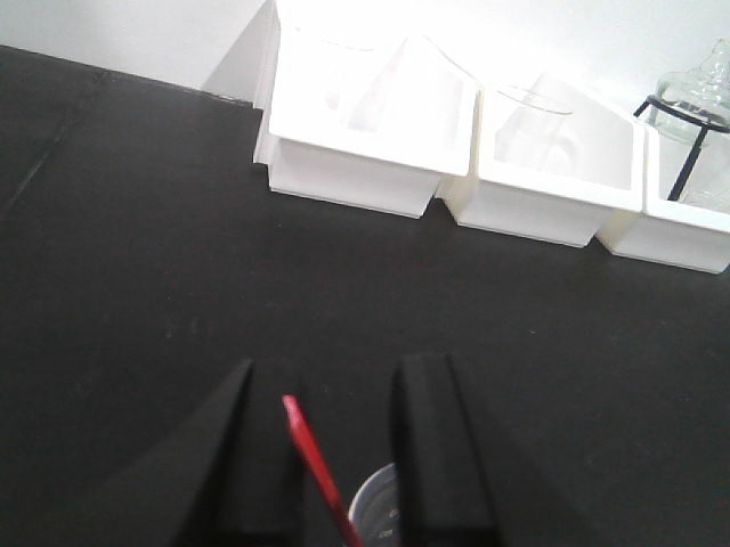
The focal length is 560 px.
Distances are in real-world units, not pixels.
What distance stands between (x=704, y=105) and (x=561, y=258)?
0.644 ft

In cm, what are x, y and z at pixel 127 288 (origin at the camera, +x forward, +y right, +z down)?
(29.8, -11.8, 2.2)

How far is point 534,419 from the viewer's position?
0.302m

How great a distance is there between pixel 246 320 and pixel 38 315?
0.098m

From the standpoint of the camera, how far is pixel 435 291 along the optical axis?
38.3 cm

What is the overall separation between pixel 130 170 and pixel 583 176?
0.389m

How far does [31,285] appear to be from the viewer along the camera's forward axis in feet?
0.922

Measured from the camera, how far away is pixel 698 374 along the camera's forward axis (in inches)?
15.32

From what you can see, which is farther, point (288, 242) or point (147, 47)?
point (147, 47)

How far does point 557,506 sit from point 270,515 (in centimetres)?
3.6

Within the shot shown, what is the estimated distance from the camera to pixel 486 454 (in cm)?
8.0

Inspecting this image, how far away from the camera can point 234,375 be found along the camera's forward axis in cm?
10.3

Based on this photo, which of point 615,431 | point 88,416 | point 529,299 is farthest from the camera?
point 529,299

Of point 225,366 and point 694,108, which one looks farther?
point 694,108

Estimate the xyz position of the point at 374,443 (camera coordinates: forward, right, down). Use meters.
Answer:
(0.256, 0.011, 0.089)

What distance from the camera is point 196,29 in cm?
55.9

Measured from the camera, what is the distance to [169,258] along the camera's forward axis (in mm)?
331

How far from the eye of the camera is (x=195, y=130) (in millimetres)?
495

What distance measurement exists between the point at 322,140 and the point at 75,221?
0.545ft

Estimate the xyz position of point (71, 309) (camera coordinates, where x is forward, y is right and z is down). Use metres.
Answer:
(0.275, -0.136, 0.030)

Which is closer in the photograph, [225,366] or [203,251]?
[225,366]

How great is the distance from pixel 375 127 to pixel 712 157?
0.347 meters

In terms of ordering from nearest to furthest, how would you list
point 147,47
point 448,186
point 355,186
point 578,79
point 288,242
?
point 288,242, point 355,186, point 448,186, point 147,47, point 578,79
